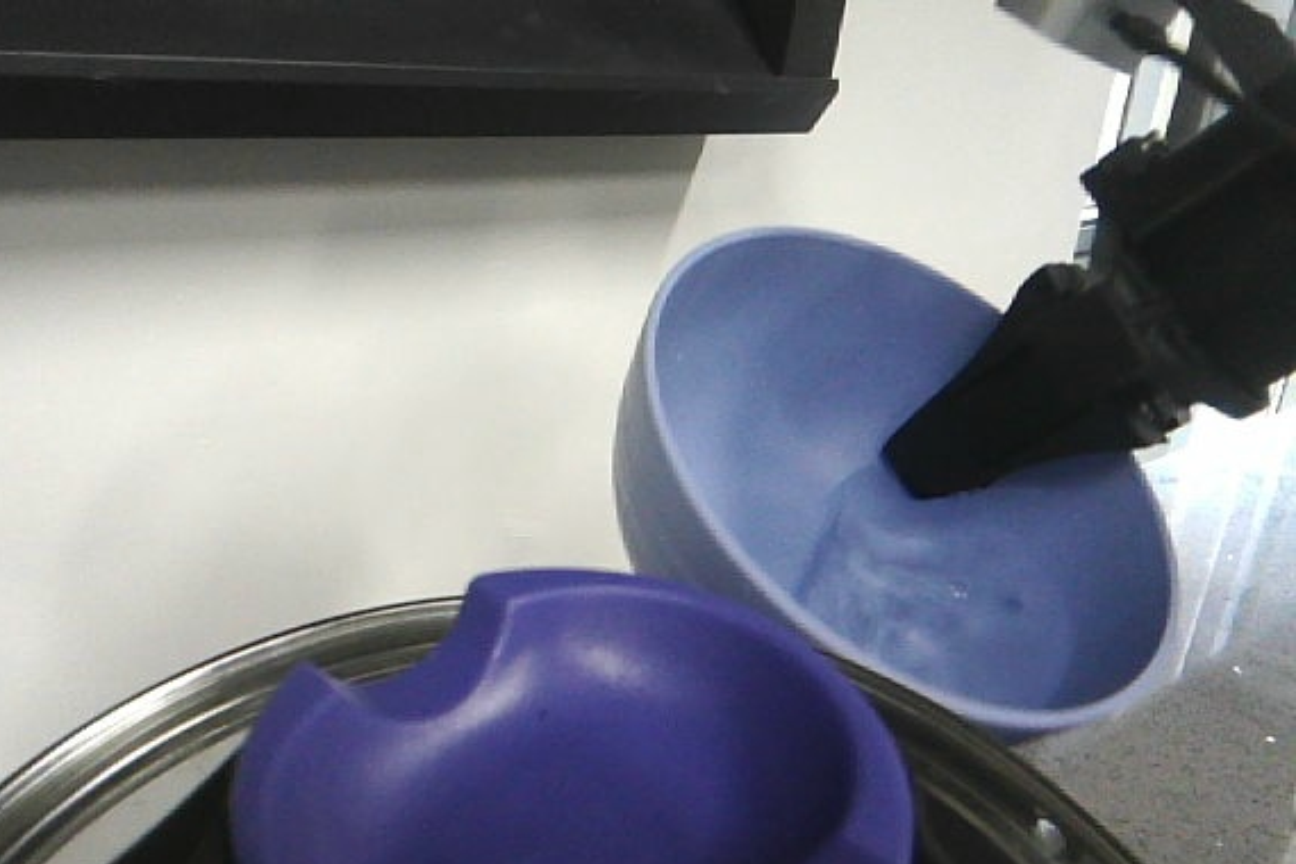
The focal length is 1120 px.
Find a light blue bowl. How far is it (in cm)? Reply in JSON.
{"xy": [1015, 601], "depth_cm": 31.7}
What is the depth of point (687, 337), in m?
0.307
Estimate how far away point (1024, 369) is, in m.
0.307
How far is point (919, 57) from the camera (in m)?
0.636
